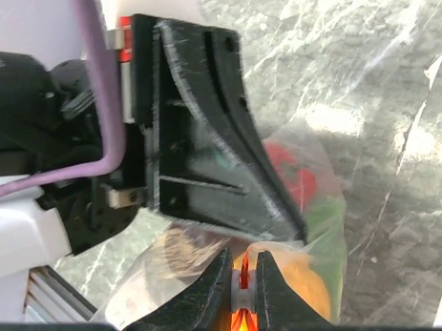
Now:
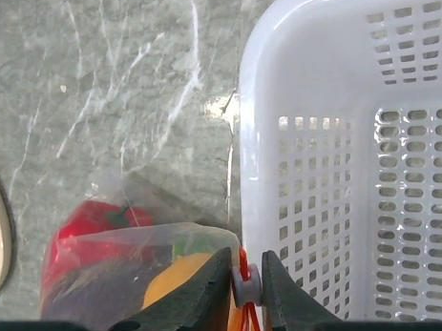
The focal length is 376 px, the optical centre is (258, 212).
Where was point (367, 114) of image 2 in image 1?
out of view
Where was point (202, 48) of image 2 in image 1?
[423, 6]
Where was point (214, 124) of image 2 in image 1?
[412, 79]
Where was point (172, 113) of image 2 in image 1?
[370, 62]
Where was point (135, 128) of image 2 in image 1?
[326, 71]
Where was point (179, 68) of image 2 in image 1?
[392, 22]
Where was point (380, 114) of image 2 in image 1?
out of view
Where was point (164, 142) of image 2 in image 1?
[353, 88]
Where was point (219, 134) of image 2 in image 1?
[414, 89]
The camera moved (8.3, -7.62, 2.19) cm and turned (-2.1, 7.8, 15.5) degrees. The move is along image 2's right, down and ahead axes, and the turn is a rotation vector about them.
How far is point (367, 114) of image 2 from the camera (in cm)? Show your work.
In image 1: out of view, so can't triangulate
Depth ≈ 23.3 cm
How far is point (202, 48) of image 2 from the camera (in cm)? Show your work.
In image 1: (423, 6)
Lens distortion: small
With the camera's turn undone = (423, 6) rotated by (2.1, -7.8, -15.5) degrees = (308, -33)
Shift in x = 308 − 202 = 106 px
Pixels from centre = 308 − 258 = 50 px
Depth = (focal length × move right − pixels from centre × move ahead) ÷ shift = (376 × 8.3 − 50 × 2.19) ÷ 106 = (3120.8 − 109.5) ÷ 106 = 3011.3 ÷ 106 = 28.4 cm
